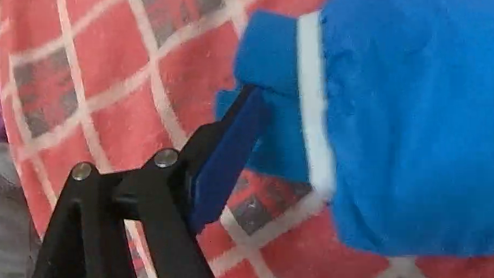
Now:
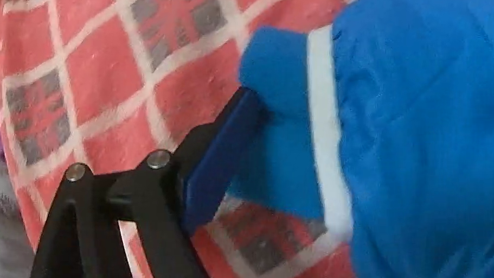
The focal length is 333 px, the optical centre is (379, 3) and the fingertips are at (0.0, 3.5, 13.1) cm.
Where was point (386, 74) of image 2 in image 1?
[364, 54]
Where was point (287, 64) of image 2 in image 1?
[280, 45]
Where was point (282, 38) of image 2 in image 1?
[276, 22]
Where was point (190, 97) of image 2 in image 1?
[191, 69]
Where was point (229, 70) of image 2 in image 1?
[227, 47]
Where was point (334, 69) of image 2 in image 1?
[321, 49]
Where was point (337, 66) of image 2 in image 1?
[323, 47]
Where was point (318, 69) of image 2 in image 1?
[307, 49]
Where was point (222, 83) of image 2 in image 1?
[220, 58]
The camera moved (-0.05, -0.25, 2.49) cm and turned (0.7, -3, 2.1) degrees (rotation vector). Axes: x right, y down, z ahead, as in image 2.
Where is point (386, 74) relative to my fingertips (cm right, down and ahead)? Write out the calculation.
Match in image 1: (364, 54)
Lens distortion: small
Without the rotation = (364, 54) rotated by (-0.7, 3, -2.1) degrees = (383, 58)
Parallax in y = 58 − 74 = -16 px
Pixels from centre = 58 − 3 = 55 px
Depth = (focal length × move down − pixels from centre × move ahead) ÷ parallax = (333 × (-0.25) − 55 × 2.49) ÷ (-16) = (-83.25 − 136.95) ÷ (-16) = -220.2 ÷ (-16) = 13.8 cm
Right of the camera = (x − centre x) × depth ÷ focal length = (386 − 379) × 13.8 ÷ 333 = 0.3 cm
Down from the camera = (y − centre y) × depth ÷ focal length = (74 − 3) × 13.8 ÷ 333 = 2.9 cm
Offset = (right, down, depth) − fingertips = (0.3, 2.9, 13.8) − (0.0, 3.5, 13.1) = (0.3, -0.6, 0.7) cm
Would closing now pinch that exact spot? maybe
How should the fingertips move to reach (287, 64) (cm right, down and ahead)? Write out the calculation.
Match in image 1: (280, 45)
Lens distortion: small
Without the rotation = (280, 45) rotated by (-0.7, 3, -2.1) degrees = (300, 52)
Parallax in x = 300 − 287 = 13 px
Pixels from centre = 300 − 379 = -79 px
Depth = (focal length × move right − pixels from centre × move ahead) ÷ parallax = (333 × (-0.05) − (-79) × 2.49) ÷ 13 = (-16.65 − (-196.71)) ÷ 13 = 180.06 ÷ 13 = 13.9 cm
Right of the camera ≈ -4.0 cm
Down from the camera ≈ 2.6 cm
Offset = (right, down, depth) − fingertips = (-4.0, 2.6, 13.9) − (0.0, 3.5, 13.1) = (-4.0, -0.9, 0.8) cm
Would closing now pinch that exact spot? maybe
